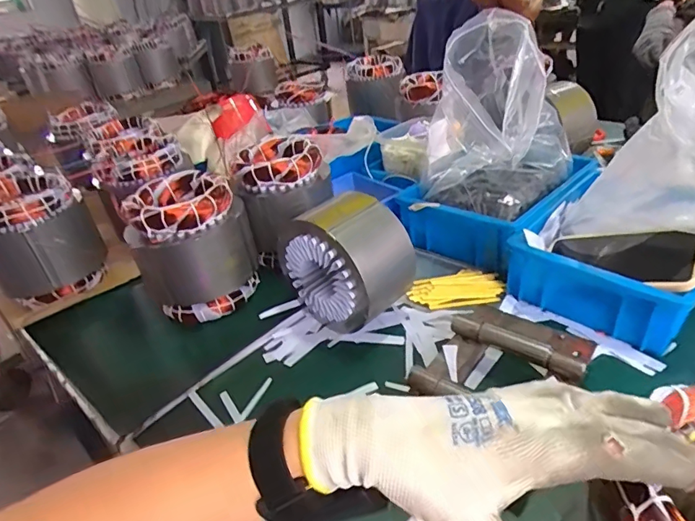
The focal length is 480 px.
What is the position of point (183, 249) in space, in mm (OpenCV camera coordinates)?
(-196, -14, 571)

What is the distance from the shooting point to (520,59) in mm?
602

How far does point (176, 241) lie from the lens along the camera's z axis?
56.4 centimetres

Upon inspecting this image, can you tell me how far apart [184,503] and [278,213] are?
467 millimetres

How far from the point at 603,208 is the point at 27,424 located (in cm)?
182.9

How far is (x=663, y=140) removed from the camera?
0.50 metres

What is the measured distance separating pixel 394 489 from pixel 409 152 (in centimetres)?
67.7

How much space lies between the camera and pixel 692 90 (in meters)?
0.47

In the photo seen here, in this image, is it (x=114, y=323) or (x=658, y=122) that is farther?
(x=114, y=323)

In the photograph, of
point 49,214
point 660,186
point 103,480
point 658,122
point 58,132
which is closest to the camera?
point 103,480

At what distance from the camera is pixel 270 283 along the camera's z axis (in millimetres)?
701

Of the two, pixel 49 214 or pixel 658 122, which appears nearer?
pixel 658 122

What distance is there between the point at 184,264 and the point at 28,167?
1.460 feet

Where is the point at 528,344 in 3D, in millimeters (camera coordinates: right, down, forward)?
(187, 87, 492)

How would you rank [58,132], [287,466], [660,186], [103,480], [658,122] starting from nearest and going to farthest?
[287,466], [103,480], [658,122], [660,186], [58,132]

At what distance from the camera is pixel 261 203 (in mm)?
670

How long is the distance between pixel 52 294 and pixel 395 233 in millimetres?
518

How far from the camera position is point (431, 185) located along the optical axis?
72.0cm

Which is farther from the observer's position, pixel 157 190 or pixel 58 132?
pixel 58 132

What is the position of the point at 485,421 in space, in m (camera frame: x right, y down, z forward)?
(0.070, 0.082, 0.242)

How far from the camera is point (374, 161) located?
0.88 m

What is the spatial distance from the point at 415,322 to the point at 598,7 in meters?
2.23

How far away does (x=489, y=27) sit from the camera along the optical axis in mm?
723
